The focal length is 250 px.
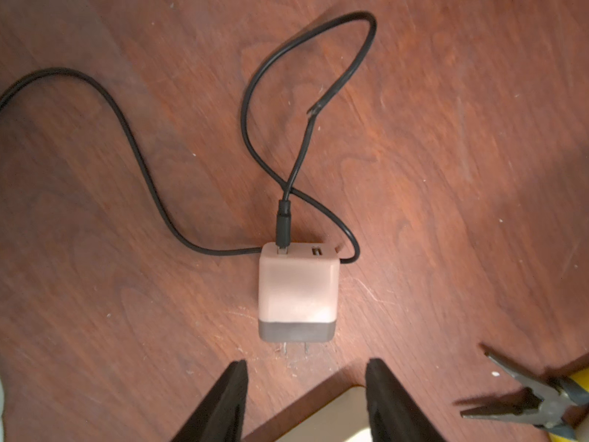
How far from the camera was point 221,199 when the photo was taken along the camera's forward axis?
148 mm

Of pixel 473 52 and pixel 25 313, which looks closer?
pixel 473 52

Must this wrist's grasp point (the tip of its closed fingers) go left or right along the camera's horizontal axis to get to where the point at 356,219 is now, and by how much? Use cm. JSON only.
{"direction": "right", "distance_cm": 3.3}

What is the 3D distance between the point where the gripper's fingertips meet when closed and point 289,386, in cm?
9.0

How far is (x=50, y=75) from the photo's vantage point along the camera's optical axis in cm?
13.9

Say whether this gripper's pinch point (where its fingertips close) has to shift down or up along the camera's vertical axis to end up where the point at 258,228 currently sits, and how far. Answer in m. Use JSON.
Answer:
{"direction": "up", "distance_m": 0.048}

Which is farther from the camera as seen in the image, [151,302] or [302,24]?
[151,302]

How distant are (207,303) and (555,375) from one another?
0.831ft

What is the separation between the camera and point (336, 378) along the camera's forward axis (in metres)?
0.166

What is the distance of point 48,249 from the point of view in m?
0.153

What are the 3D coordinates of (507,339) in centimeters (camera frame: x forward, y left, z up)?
(16.3, -15.0, -7.8)

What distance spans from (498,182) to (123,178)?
225 mm

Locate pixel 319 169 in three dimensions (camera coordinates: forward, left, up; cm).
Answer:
(14.6, -1.5, 2.8)

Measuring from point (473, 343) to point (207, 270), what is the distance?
18.6cm

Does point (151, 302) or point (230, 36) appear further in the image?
point (151, 302)

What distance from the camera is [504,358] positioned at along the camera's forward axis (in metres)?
0.165

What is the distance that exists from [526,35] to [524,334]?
0.179 m

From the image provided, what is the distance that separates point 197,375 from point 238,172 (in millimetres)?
126

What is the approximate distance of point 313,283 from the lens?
0.126 metres

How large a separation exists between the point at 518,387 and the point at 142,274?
0.270 m

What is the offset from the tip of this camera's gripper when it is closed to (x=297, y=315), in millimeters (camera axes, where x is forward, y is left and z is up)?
(34, 4, 7)

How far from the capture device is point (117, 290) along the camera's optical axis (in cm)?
15.7

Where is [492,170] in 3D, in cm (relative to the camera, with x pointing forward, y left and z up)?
(14.6, -12.3, 2.9)

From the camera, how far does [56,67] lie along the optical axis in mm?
139

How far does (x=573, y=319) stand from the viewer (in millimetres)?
161
